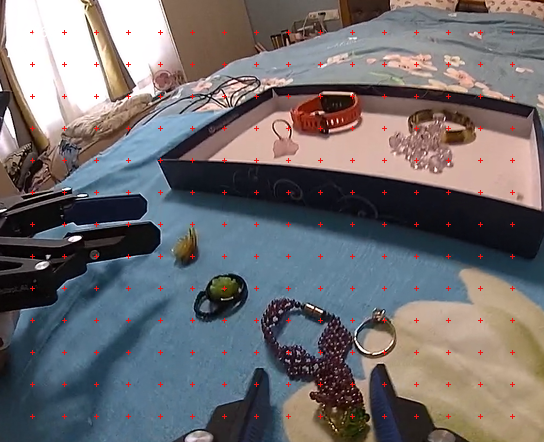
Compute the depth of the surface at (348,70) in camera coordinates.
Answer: Approximately 642 millimetres
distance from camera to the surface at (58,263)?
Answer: Approximately 136 millimetres
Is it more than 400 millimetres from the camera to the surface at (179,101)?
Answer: Yes
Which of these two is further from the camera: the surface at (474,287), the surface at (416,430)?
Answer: The surface at (474,287)
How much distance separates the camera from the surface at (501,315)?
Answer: Approximately 118 millimetres
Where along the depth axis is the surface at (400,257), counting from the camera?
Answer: Approximately 163 millimetres
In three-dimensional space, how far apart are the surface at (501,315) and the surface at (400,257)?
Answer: Approximately 61 millimetres
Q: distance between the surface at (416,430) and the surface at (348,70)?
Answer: Approximately 696 millimetres
